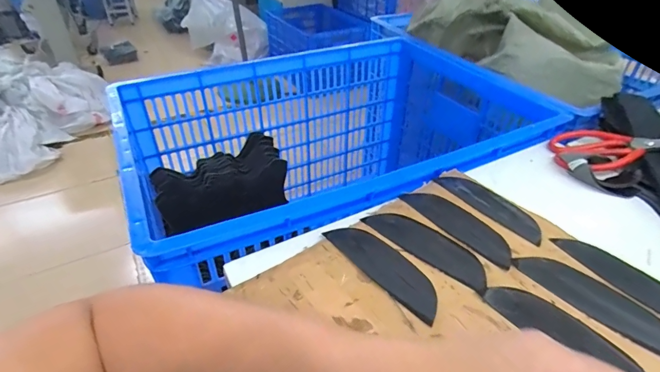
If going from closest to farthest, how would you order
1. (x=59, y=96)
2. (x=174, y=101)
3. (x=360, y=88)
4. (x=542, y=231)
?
1. (x=542, y=231)
2. (x=174, y=101)
3. (x=360, y=88)
4. (x=59, y=96)

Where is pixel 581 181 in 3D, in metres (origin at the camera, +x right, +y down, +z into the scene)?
(0.339, -0.006, 0.519)

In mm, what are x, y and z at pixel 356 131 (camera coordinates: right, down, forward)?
(71, -146, 1026)

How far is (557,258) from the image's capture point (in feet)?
1.355

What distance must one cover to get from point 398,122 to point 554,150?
0.526 metres

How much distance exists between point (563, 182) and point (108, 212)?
1.831 metres

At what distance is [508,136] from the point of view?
572 millimetres

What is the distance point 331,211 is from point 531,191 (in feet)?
0.896

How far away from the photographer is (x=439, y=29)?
3.038ft

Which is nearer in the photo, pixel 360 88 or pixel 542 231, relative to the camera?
pixel 542 231

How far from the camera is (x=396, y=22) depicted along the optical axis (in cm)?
111.1

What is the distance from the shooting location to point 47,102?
203.5cm

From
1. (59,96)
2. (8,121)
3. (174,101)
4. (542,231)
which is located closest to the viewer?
(542,231)

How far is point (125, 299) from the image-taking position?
0.836 feet

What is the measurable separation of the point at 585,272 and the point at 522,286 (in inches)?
3.10

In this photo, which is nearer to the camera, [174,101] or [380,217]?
[380,217]

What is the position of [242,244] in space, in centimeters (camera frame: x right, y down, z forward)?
(-9.9, 6.6, 43.4)

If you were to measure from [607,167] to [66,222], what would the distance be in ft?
6.551

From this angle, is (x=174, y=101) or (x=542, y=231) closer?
(x=542, y=231)

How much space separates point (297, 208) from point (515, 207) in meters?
0.274

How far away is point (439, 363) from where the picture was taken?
15.5cm

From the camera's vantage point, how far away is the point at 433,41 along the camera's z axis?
39.38 inches

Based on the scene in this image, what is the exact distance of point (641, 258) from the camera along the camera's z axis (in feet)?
1.366
